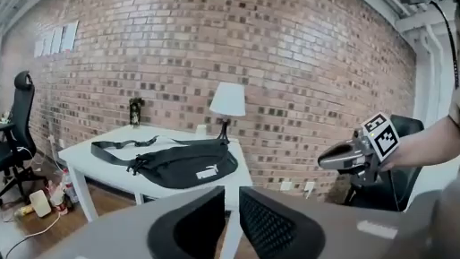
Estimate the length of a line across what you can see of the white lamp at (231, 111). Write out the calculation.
Physical span ≈ 17.8 cm
Opposite edges: (212, 111), (244, 111)
Apparent span = 244 − 212 = 32 px
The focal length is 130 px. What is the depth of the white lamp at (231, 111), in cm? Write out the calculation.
Depth = focal length × physical span ÷ apparent span = 130 × 17.8 ÷ 32 = 72.3 cm
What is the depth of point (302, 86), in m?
0.903
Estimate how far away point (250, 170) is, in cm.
100.8
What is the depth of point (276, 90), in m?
0.900
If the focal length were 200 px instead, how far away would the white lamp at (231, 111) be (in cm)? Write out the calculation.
Depth = focal length × physical span ÷ apparent span = 200 × 17.8 ÷ 32 = 111.2 cm
